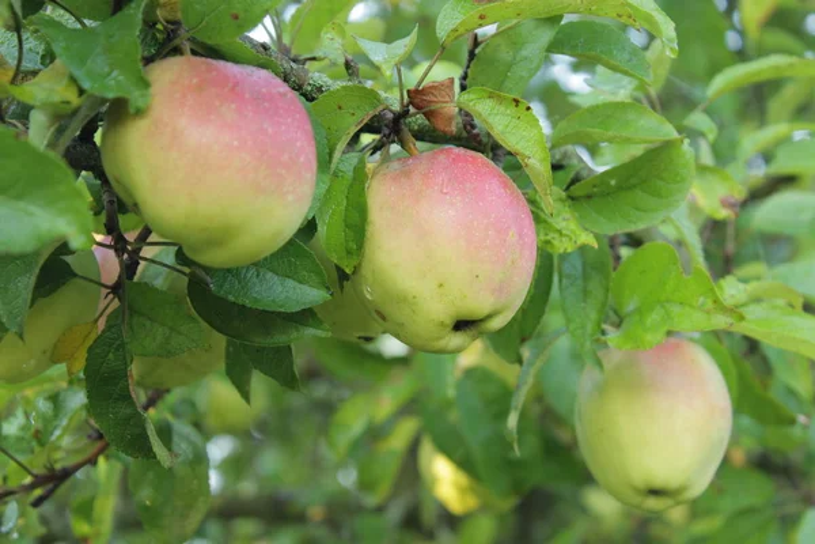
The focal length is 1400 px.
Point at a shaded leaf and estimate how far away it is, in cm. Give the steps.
Pixel: (663, 298)
Endpoints: (611, 293), (740, 314)
Size in the image = √((740 - 611)² + (314 - 293)²) = 131 px
Actual size ≈ 5.6 cm
Distance from the camera = focal length · actual size / size in the image = 1400 · 5.6 / 131 = 59.8 cm
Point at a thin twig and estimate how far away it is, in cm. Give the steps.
Pixel: (19, 45)
Endpoints: (12, 6), (16, 82)
Size in the image = √((16 - 12)² + (82 - 6)²) = 76 px
Actual size ≈ 2.5 cm
Distance from the camera = focal length · actual size / size in the image = 1400 · 2.5 / 76 = 46.1 cm
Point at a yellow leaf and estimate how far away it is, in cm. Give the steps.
Pixel: (75, 346)
Endpoints: (64, 362), (94, 321)
Size in the image = √((94 - 64)² + (362 - 321)²) = 51 px
Actual size ≈ 2.0 cm
Distance from the camera = focal length · actual size / size in the image = 1400 · 2.0 / 51 = 54.9 cm
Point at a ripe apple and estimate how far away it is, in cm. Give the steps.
Pixel: (213, 159)
Endpoints: (116, 102), (300, 222)
Size in the image = √((300 - 116)² + (222 - 102)²) = 220 px
Actual size ≈ 7.1 cm
Distance from the camera = focal length · actual size / size in the image = 1400 · 7.1 / 220 = 45.2 cm
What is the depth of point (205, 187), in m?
0.45
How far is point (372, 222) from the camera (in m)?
0.52
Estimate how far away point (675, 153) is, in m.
0.60
